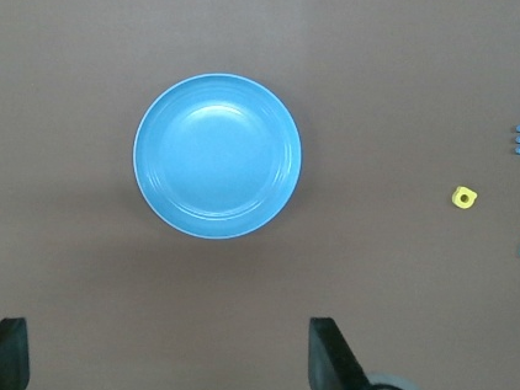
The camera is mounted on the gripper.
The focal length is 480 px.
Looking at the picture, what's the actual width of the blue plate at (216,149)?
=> ~7.6 inches.
